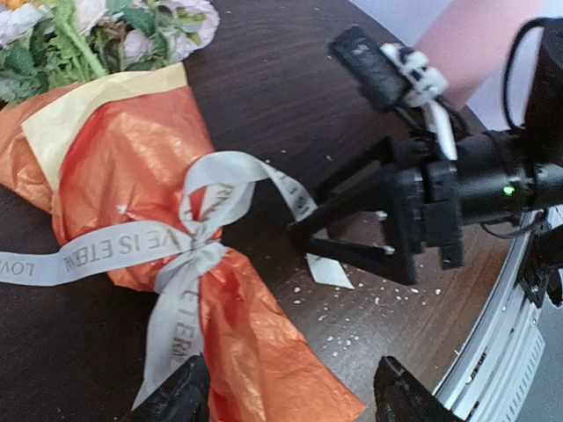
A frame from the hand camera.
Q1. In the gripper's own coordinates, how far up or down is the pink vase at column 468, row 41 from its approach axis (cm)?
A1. You'd move 17.7 cm up.

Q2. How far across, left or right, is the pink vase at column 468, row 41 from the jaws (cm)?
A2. Approximately 22.7 cm to the right.

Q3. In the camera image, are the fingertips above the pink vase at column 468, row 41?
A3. No.

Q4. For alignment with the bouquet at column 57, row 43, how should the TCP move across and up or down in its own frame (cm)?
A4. Go 25.0 cm to the left and 17.1 cm up.

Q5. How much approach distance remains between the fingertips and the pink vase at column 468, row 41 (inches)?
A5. Roughly 11.6 in.

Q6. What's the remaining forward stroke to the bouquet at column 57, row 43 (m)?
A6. Estimated 0.203 m.

